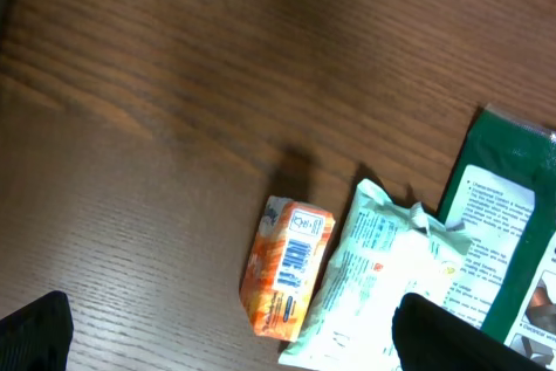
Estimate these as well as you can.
The span of the small orange box at [295, 226] along its longest direction is 7.4 cm.
As for the small orange box at [295, 226] and the pale green pouch at [397, 258], the farther away is the pale green pouch.
